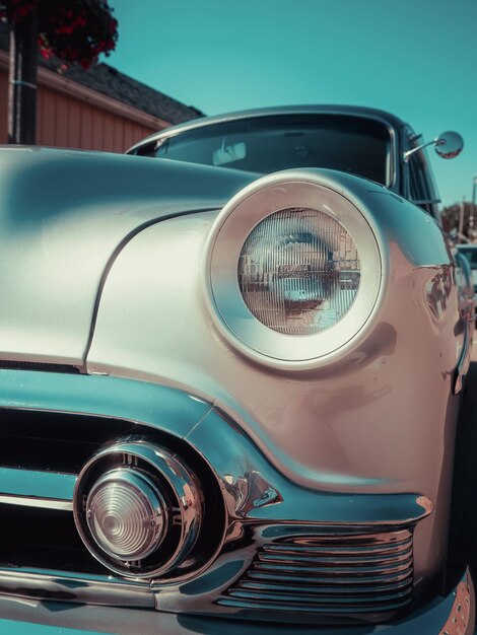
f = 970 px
width (the round headlight at (293,269)):
27 centimetres
width of the chrome turn signal housing at (138,508):
17 centimetres
the round headlight at (293,269) camera depth:
133 centimetres
